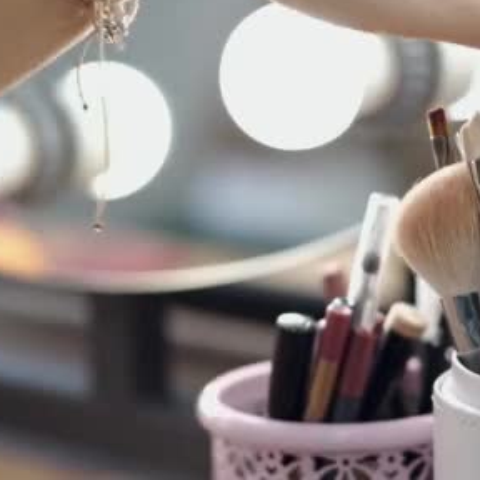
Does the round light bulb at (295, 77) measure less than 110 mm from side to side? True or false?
True.
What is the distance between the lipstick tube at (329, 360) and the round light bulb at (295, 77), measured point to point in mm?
249 mm.
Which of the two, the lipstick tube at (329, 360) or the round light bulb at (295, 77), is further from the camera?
The round light bulb.
